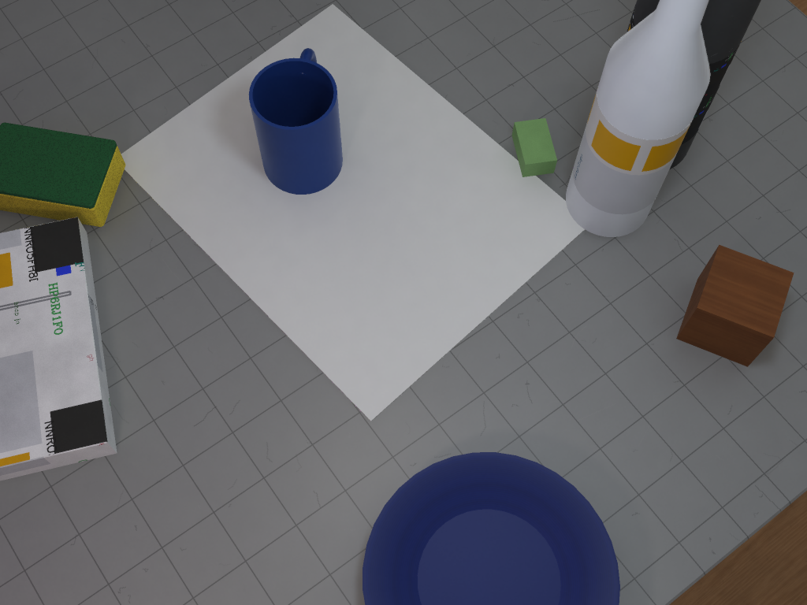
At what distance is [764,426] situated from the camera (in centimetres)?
79.8

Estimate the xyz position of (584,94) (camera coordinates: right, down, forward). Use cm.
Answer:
(17.4, -20.0, 93.8)

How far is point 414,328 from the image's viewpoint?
2.718ft

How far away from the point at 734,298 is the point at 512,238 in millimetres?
196

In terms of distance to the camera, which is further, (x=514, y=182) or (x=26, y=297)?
(x=514, y=182)

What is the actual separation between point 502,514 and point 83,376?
1.144 feet

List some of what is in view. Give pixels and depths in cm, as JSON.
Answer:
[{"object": "sponge", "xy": [57, 173], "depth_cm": 84.5}, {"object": "block", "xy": [534, 147], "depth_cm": 88.3}]

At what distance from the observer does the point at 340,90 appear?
0.934 meters

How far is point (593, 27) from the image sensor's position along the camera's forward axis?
974mm

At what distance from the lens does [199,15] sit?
38.36 inches

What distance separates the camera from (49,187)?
839mm

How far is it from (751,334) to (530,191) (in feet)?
0.767

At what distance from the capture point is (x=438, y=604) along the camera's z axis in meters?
0.731

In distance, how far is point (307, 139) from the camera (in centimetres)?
81.0

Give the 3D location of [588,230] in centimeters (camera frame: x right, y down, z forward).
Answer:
(16.4, -6.4, 87.0)

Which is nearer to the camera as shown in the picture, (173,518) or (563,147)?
(173,518)

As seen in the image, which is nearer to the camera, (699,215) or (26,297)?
(26,297)

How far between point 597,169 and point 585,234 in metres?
0.093
